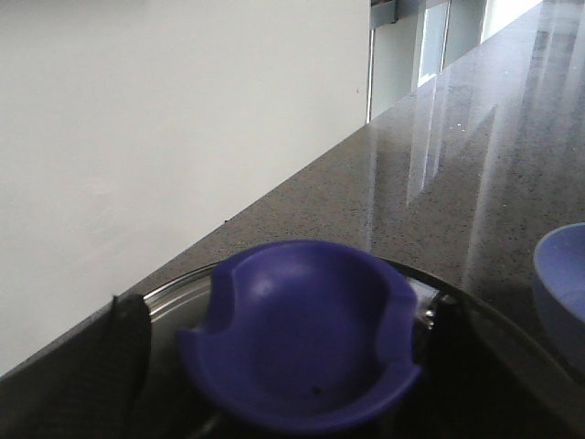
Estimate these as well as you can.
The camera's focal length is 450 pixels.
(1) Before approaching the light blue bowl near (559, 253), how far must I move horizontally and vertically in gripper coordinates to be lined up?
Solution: Right 216 mm; down 94 mm
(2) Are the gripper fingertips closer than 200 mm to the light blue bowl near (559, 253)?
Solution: No
